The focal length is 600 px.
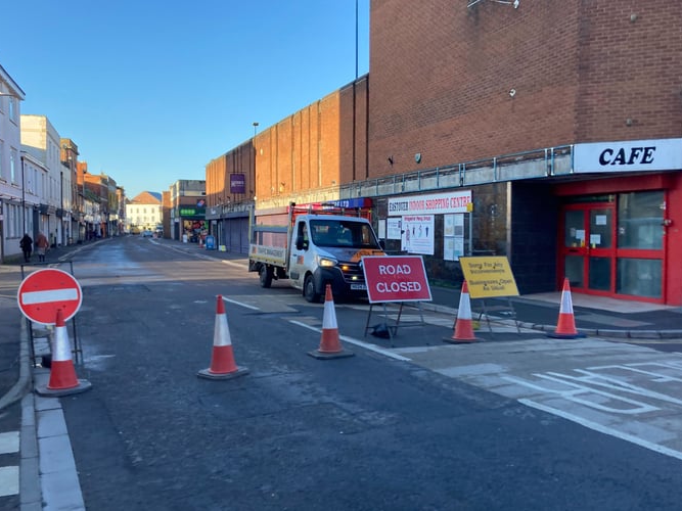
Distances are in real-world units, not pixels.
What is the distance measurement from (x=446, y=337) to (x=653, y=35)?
8982 mm

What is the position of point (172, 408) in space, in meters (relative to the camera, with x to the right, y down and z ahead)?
(-1.74, 1.57, 6.10)

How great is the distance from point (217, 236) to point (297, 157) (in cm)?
2608

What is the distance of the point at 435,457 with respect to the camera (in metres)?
4.76

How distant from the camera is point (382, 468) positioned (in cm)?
452

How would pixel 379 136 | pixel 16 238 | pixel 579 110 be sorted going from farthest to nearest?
1. pixel 16 238
2. pixel 379 136
3. pixel 579 110

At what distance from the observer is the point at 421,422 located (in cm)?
560

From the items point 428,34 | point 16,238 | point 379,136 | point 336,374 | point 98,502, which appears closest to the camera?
point 98,502

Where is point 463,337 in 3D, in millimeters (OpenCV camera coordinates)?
(2008, 1348, 9827)

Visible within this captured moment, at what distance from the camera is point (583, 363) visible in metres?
8.36

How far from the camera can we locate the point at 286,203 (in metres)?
36.8

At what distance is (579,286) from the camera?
16.7 m

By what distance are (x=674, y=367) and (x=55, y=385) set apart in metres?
7.92

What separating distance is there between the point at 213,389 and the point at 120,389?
1.10 meters

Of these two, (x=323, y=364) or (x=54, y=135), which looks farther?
(x=54, y=135)

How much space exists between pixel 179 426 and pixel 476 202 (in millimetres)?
13723

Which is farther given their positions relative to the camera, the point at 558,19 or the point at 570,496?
the point at 558,19

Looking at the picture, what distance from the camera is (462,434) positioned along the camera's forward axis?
5267 millimetres

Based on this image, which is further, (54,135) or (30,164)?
(54,135)

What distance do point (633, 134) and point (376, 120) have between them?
11.6m

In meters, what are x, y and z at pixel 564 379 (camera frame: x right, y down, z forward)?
(2.71, 1.51, 7.30)

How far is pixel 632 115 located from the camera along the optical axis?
1385 cm

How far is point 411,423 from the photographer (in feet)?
18.3
